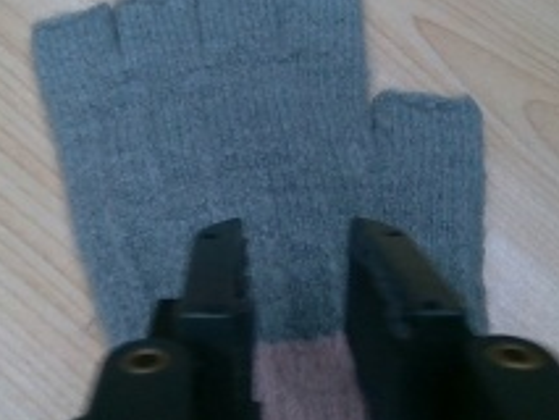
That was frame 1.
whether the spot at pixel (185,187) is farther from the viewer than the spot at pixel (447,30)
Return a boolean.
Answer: false
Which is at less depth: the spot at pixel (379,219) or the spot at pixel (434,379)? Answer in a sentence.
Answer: The spot at pixel (434,379) is nearer.
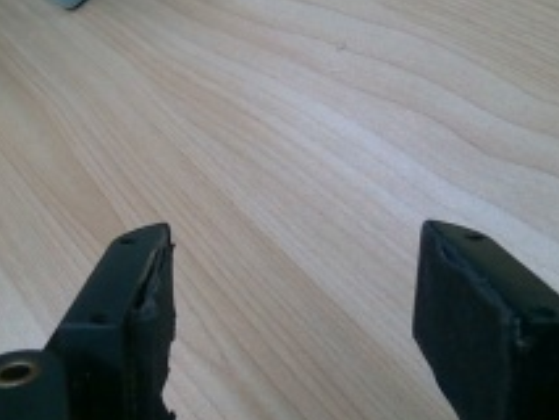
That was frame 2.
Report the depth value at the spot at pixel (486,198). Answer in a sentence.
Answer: It's roughly 18.1cm from the lens.
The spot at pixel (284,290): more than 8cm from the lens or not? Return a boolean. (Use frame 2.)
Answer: true
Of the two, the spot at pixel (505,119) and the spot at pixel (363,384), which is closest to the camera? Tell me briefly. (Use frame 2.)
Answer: The spot at pixel (363,384), I think.
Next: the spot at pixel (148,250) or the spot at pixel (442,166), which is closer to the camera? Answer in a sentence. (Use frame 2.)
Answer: The spot at pixel (148,250) is closer to the camera.
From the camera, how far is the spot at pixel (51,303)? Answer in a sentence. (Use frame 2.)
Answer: It's roughly 19.4cm from the lens.
